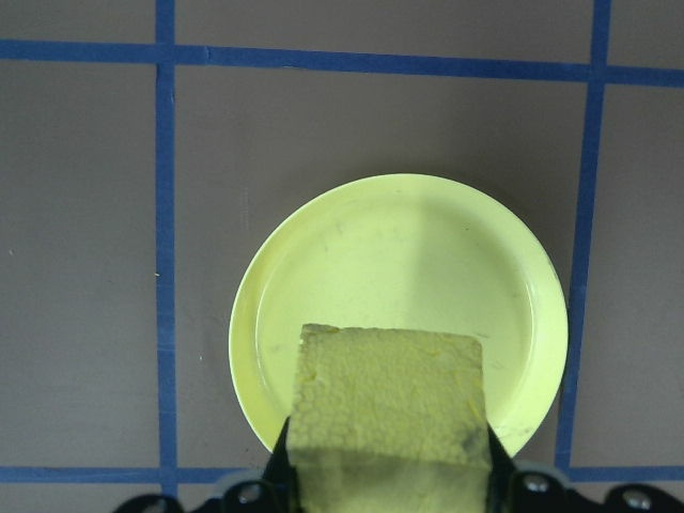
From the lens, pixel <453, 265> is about 277 millimeters away.
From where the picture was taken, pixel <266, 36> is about 259 millimeters away.
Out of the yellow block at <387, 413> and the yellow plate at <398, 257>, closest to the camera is the yellow block.
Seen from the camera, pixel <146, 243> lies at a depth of 270 millimeters.
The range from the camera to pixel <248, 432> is 288 millimeters.
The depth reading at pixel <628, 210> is 282 millimeters.
